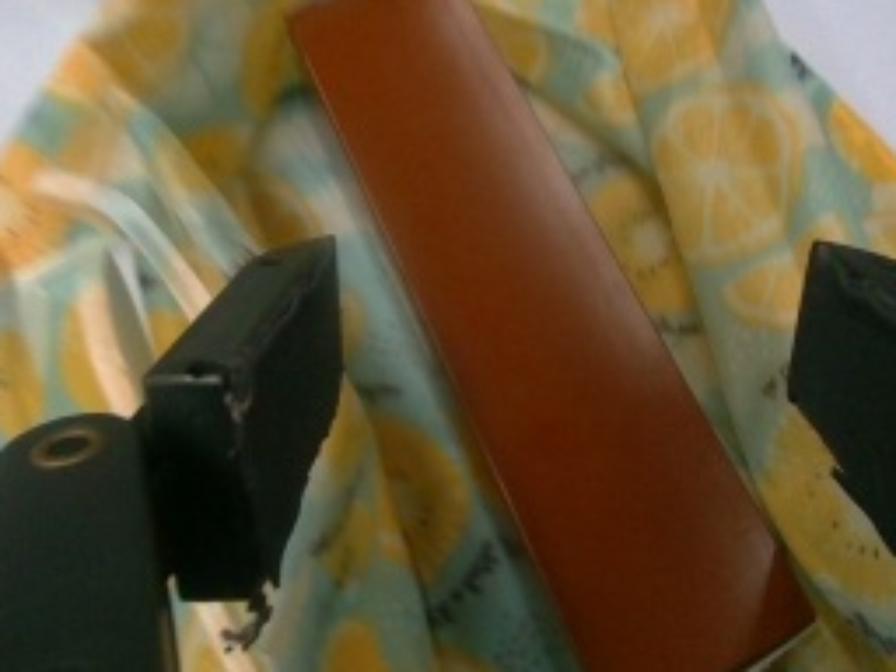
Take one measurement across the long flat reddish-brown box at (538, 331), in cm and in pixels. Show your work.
True size ≈ 4.7 cm
Opposite edges: (449, 376), (627, 287)
Size in pixels = √((627 - 449)² + (376 - 287)²) = 199 px
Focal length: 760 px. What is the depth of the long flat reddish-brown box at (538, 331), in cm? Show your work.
Distance = focal length × true size / size in pixels = 760 × 4.7 / 199 = 17.9 cm
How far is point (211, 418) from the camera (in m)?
0.068
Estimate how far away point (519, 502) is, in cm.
15.7
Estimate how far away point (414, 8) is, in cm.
20.3
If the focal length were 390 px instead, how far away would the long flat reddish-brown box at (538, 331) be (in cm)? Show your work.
Distance = focal length × true size / size in pixels = 390 × 4.7 / 199 = 9.2 cm
